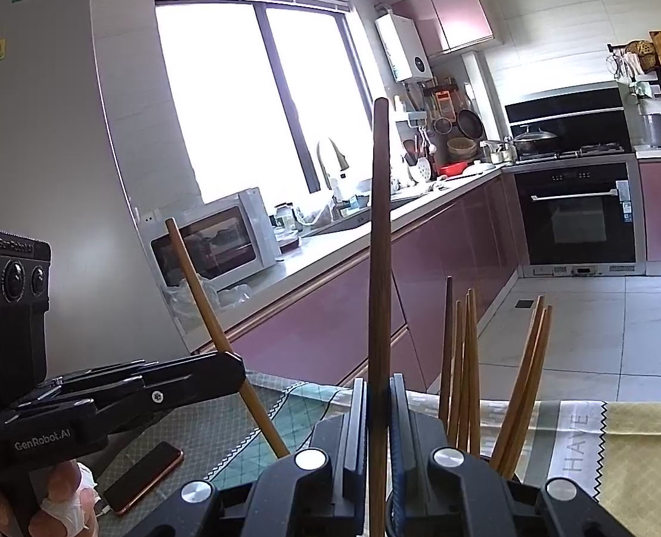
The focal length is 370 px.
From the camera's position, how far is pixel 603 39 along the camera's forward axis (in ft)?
5.333

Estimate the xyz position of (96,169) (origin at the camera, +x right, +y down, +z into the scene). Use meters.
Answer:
(-0.426, -0.185, 0.548)

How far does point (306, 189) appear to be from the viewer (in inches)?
75.78

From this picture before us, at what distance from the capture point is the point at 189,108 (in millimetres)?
1428

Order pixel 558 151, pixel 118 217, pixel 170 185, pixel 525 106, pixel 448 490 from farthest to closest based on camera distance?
pixel 525 106
pixel 558 151
pixel 170 185
pixel 118 217
pixel 448 490

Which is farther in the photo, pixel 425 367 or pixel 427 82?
pixel 427 82

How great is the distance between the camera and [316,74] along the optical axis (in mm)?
2027

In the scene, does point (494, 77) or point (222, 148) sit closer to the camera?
point (222, 148)

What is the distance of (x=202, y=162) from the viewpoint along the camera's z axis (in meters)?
1.479

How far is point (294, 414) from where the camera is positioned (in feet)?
1.589

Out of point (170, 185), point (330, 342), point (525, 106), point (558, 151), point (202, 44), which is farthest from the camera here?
point (525, 106)

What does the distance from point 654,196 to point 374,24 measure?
2.155 metres

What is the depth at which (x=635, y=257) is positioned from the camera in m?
1.658

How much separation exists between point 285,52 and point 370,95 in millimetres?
708

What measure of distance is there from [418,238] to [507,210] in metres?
1.126

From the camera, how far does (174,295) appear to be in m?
0.749

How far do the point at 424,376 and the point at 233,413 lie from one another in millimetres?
1023

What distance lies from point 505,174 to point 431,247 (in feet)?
3.434

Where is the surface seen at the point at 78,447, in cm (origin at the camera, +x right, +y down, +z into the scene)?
(-9.3, 6.0, 9.7)

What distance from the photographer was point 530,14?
190.5 cm

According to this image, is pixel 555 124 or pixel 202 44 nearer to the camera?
pixel 202 44

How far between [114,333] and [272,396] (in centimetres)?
30.9

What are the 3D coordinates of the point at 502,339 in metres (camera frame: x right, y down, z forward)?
(0.880, 0.359, 1.714)
